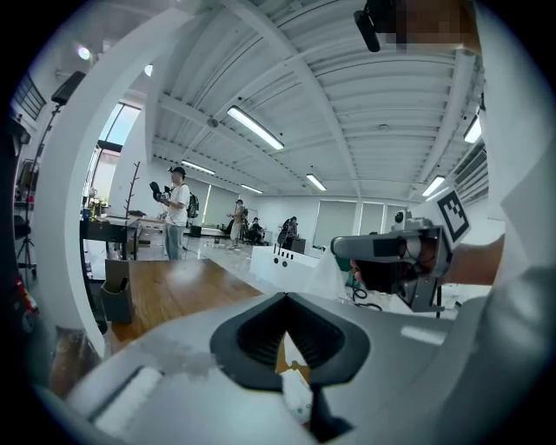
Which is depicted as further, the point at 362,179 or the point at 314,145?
the point at 362,179

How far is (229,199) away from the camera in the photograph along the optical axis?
4.685 metres

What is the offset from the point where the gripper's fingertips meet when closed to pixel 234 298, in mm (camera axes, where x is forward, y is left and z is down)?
(383, 202, 256)

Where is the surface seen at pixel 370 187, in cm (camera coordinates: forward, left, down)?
(354.3, -277.3, -117.4)

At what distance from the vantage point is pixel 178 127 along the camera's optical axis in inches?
84.06

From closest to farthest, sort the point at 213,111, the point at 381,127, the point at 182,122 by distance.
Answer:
the point at 381,127, the point at 213,111, the point at 182,122

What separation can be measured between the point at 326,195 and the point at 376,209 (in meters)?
1.784

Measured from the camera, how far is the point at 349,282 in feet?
8.186

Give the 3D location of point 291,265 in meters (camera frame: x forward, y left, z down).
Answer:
(2.133, -0.171, 0.679)

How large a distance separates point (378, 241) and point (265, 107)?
2433 millimetres

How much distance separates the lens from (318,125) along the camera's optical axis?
74.32 inches

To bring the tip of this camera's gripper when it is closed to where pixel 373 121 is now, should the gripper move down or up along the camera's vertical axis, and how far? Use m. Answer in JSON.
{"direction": "up", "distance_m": 1.641}

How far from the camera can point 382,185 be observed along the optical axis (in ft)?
10.578

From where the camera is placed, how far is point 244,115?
58.81 inches

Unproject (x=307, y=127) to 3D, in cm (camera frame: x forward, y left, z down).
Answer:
(198.5, -45.7, -172.8)

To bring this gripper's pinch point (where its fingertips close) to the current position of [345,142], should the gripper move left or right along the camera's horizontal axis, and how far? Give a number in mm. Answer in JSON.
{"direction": "right", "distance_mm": 1140}

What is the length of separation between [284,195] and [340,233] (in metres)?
2.446

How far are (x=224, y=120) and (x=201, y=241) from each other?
12.510 feet

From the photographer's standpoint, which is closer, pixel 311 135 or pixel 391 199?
pixel 311 135

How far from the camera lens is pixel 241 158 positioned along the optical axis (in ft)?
11.398

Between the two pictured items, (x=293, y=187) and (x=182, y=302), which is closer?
(x=182, y=302)

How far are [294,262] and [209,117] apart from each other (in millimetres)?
3047

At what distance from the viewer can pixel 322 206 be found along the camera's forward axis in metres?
4.544

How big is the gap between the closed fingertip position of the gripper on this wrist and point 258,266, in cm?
255.2

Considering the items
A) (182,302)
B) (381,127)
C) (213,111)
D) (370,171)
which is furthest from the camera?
(370,171)

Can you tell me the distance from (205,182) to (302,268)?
4.568m

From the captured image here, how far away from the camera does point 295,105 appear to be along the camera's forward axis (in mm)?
1559
